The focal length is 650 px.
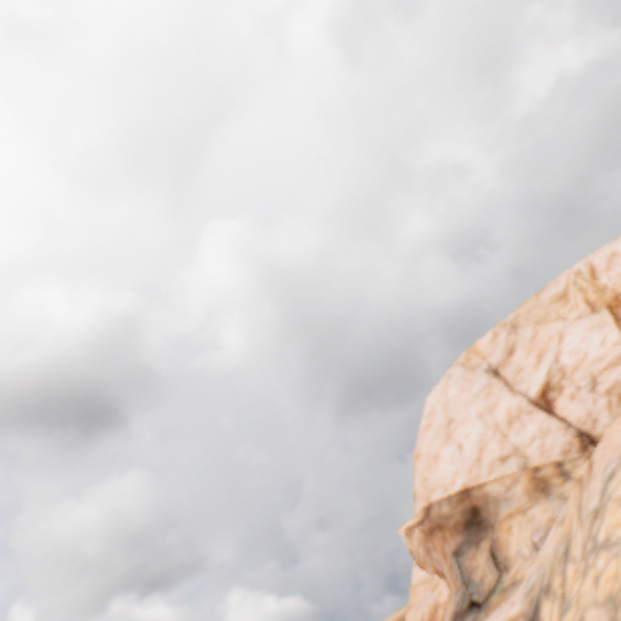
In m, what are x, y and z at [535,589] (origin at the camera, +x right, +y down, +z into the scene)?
(5.41, 6.84, 16.82)

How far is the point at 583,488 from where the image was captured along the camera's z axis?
16.2 metres

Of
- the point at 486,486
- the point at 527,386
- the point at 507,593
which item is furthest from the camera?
the point at 527,386

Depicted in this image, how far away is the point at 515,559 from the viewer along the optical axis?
29.8 metres

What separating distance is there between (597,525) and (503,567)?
17495 millimetres

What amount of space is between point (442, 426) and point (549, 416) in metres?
7.67

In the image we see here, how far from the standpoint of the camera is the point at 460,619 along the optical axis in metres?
30.8

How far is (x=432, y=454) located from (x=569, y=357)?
1040 centimetres

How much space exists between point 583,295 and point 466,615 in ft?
57.2

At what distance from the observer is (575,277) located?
36.6m

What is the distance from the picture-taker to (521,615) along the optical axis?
668 inches

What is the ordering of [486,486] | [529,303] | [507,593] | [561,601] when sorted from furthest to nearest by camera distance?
[529,303] > [486,486] > [507,593] > [561,601]

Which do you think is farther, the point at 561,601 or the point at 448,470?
the point at 448,470

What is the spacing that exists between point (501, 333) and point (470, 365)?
9.31 ft

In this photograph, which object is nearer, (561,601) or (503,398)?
(561,601)

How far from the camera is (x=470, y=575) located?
108 feet

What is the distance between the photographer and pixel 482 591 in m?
31.2

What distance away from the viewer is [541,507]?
96.0 feet

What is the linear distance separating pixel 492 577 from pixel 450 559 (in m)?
3.96

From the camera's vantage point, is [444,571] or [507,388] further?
[507,388]

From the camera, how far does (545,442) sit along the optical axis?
35924mm

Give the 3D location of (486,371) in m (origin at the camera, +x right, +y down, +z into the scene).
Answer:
(10.77, 3.79, 41.88)

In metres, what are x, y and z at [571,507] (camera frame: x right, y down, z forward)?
(6.18, 4.72, 16.52)
